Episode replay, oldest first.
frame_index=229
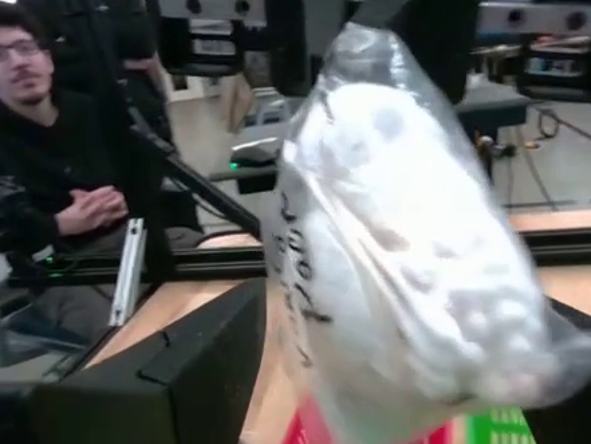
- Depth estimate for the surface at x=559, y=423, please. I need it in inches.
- 2.9 in
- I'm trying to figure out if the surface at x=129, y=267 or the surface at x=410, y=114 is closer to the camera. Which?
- the surface at x=410, y=114
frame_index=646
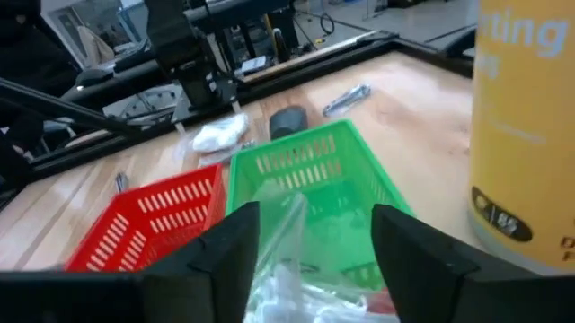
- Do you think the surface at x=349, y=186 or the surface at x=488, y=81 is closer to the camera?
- the surface at x=488, y=81
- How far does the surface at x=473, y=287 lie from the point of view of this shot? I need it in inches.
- 2.2 in
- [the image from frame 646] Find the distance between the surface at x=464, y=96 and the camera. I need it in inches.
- 13.6 in
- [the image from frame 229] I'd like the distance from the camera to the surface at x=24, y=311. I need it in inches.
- 52.8 in
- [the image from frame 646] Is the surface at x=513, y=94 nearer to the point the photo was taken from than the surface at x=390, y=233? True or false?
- false
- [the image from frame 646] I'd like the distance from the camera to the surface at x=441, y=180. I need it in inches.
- 9.9 in
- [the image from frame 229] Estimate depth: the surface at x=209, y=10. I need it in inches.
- 7.1 in
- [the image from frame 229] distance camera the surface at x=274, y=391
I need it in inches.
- 17.2 in
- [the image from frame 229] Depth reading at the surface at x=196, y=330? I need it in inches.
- 3.1 in
